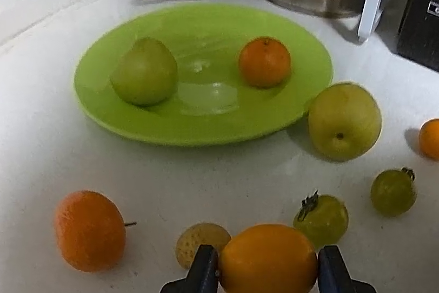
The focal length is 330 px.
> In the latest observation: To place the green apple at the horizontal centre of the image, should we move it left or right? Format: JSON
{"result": "left"}
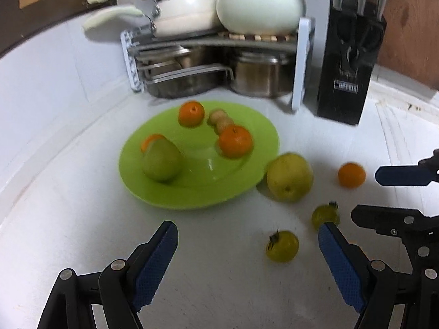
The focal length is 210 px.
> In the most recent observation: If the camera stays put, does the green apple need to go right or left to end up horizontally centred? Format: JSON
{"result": "left"}
